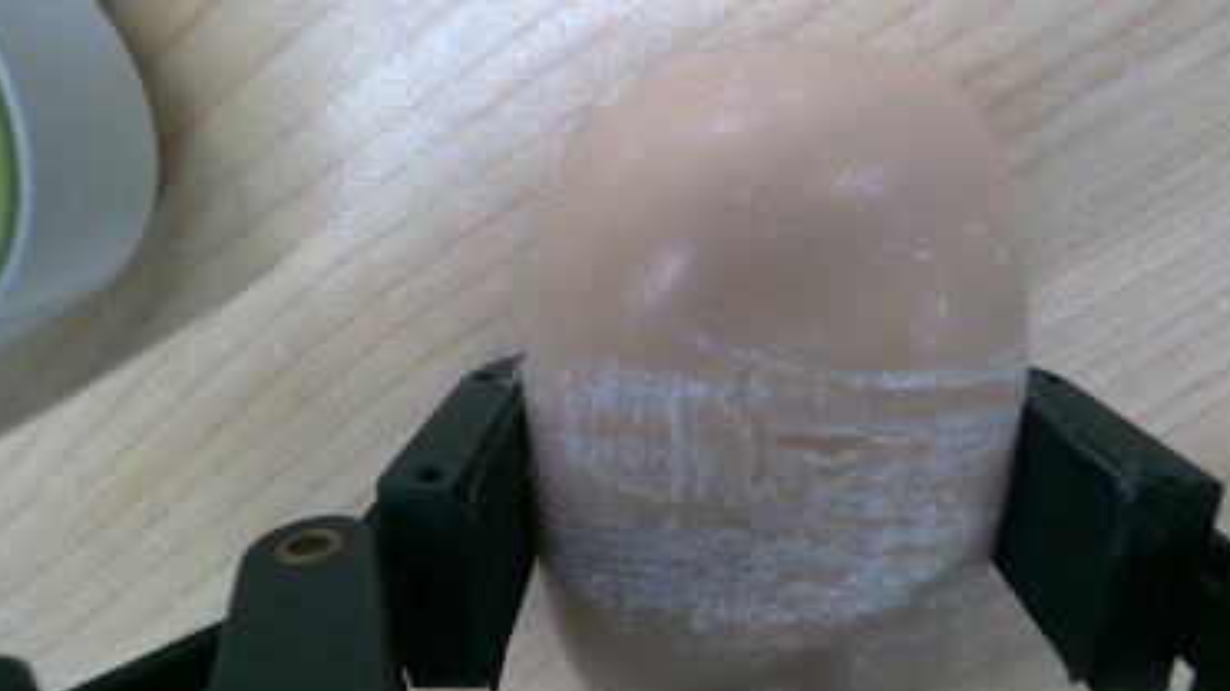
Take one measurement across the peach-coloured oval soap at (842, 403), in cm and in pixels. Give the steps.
True size ≈ 5.3 cm
Opposite edges: (528, 391), (1021, 410)
Apparent size = √((1021 − 528)² + (410 − 391)²) = 493 px
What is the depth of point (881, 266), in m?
0.068
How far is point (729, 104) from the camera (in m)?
0.067
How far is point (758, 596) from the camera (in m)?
0.077
